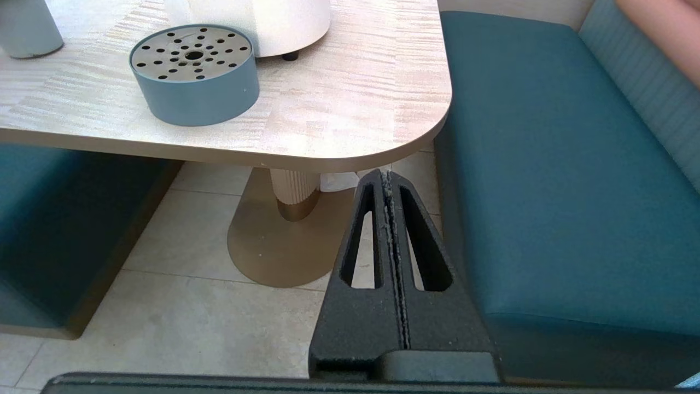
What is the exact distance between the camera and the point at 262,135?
0.345 metres

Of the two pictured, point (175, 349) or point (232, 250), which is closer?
point (175, 349)

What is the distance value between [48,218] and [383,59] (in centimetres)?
78.3

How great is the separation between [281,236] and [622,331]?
88.9 cm

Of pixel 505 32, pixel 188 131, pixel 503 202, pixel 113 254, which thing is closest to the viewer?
pixel 188 131

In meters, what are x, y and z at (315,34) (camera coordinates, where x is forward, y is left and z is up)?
(0.448, 0.043, 0.208)

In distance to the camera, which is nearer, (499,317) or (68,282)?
(499,317)

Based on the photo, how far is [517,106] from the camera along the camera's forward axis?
0.886m

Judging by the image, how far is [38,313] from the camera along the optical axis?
791 millimetres

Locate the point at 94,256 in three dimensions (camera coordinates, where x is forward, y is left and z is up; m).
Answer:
(0.897, 0.651, -0.149)

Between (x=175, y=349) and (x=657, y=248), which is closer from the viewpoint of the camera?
(x=657, y=248)

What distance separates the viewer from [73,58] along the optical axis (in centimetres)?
42.0

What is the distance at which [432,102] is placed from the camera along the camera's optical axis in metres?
0.370

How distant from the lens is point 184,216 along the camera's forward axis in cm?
119.3

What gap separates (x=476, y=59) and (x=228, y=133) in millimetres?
920

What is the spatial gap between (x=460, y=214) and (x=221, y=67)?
0.552 meters

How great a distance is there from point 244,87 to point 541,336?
59.9cm

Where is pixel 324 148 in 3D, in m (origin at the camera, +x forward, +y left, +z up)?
(0.332, 0.024, 0.046)

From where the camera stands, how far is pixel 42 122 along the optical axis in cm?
34.7

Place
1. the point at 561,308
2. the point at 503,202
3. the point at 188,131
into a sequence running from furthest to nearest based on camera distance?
the point at 503,202 > the point at 561,308 > the point at 188,131

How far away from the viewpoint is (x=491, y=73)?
0.989 m

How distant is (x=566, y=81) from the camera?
3.130ft

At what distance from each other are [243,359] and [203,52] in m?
0.788
